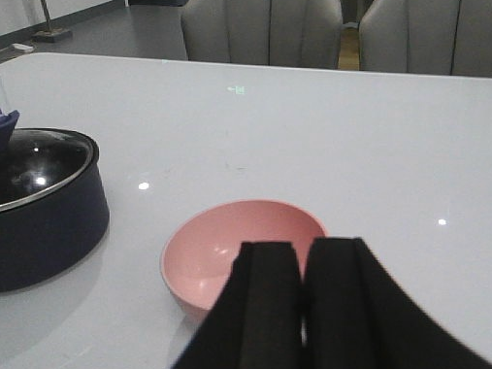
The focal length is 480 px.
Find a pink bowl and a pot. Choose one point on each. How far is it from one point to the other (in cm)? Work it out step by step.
Pink bowl: pixel (198, 257), depth ≈ 40.9 cm
Pot: pixel (45, 202), depth ≈ 40.1 cm
Difference across the image ≈ 13.4 cm
Depth difference = 40.9 - 40.1 = 0.8 cm
Distance = √(difference across the image² + depth difference²) = √(13.4² + 0.8²) = 13.4 cm
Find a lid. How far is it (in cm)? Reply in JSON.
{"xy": [43, 160], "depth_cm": 44.9}
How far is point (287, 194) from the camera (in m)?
0.553
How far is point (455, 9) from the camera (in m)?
1.247
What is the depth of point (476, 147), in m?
0.641
